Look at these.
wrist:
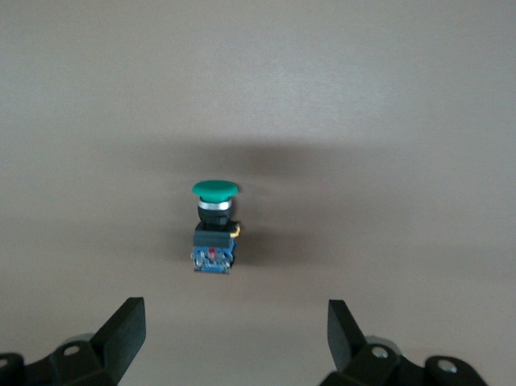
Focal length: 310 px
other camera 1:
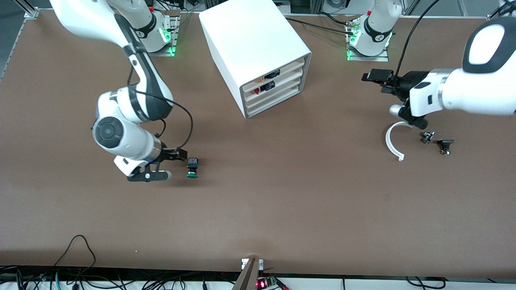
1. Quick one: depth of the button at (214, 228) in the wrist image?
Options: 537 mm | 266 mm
266 mm
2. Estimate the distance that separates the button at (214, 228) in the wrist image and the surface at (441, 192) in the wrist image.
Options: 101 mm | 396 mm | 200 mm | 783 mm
200 mm
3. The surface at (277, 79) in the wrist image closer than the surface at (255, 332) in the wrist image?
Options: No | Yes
Yes
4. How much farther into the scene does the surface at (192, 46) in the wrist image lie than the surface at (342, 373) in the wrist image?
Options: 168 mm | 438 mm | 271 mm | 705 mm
168 mm
